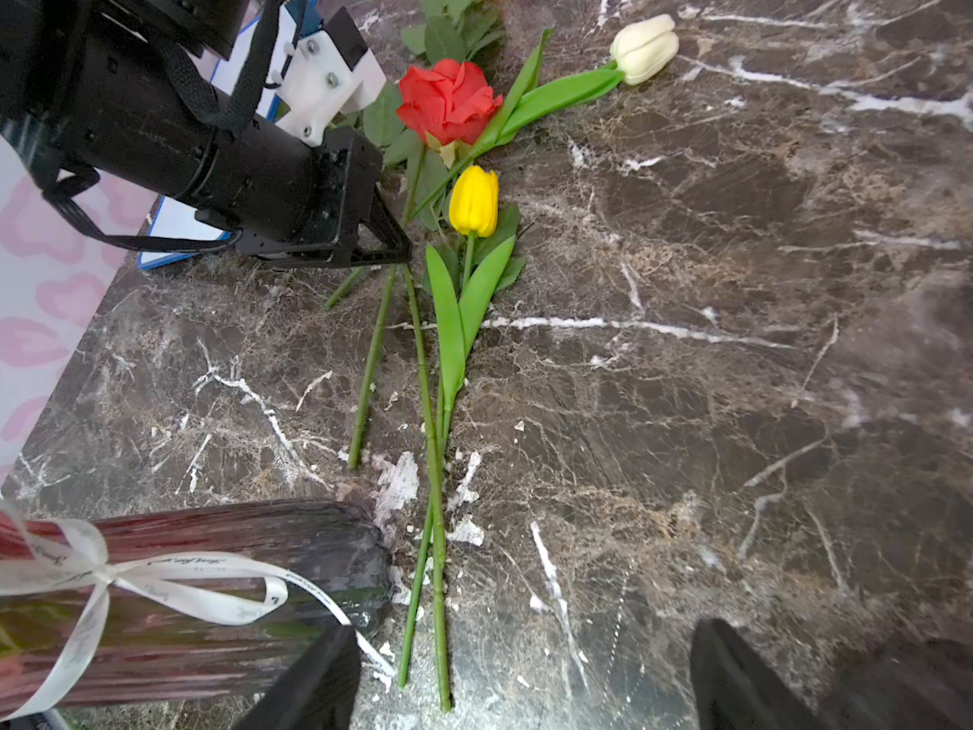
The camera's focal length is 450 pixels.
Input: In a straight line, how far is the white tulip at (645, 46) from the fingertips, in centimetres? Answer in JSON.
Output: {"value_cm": 36.8}
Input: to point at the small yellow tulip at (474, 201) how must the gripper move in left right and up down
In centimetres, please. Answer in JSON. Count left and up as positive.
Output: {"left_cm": 3.3, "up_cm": 5.7}
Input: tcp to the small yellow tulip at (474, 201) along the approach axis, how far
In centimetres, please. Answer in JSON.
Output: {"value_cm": 28.4}
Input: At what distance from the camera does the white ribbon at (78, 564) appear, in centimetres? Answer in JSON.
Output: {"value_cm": 15.4}
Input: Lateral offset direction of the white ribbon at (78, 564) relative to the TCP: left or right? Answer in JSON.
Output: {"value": "left"}
